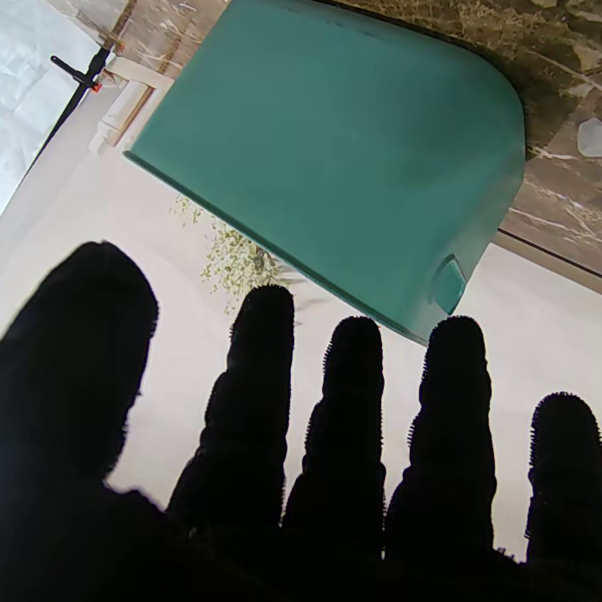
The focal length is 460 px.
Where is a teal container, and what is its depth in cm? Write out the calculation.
Location: (333, 130)
Edge pixels: (275, 254), (418, 33)
Size in the image = sqrt((418 - 275)^2 + (254 - 33)^2) = 263 px
Actual size ≈ 14.1 cm
Depth = focal length * actual size / size in the image = 460 * 14.1 / 263 = 24.7 cm
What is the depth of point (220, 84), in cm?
28.9
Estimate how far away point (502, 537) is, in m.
0.486
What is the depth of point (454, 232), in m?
0.251
